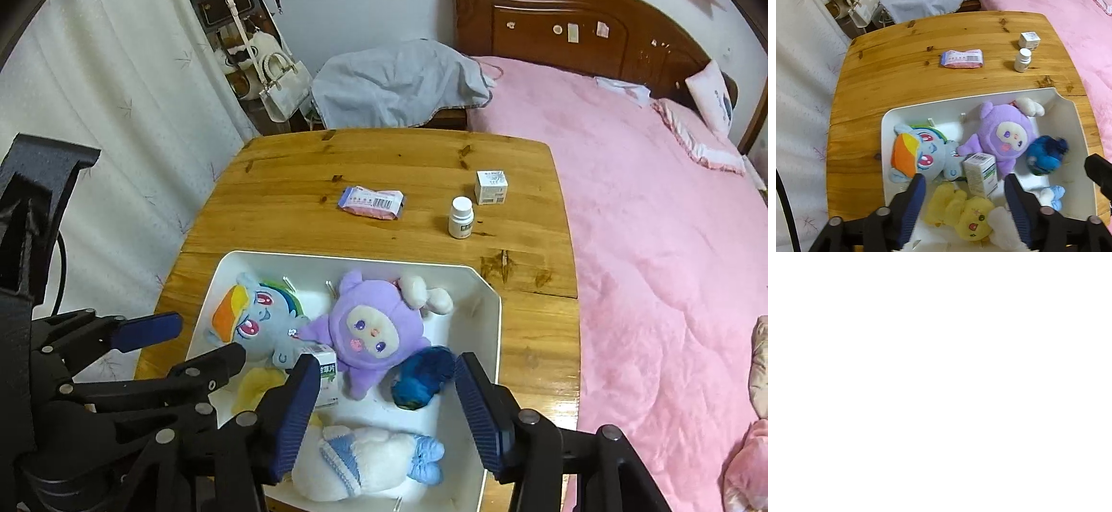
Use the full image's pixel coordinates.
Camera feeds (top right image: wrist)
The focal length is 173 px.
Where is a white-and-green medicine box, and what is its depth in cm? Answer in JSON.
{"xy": [981, 174], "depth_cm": 24.0}
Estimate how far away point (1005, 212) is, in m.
0.217
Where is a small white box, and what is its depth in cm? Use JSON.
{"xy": [1030, 40], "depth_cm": 33.8}
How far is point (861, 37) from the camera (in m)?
0.433
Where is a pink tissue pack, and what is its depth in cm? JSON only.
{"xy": [962, 59], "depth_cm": 34.6}
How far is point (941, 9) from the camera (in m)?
0.668
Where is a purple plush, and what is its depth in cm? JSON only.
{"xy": [1005, 137], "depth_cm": 24.5}
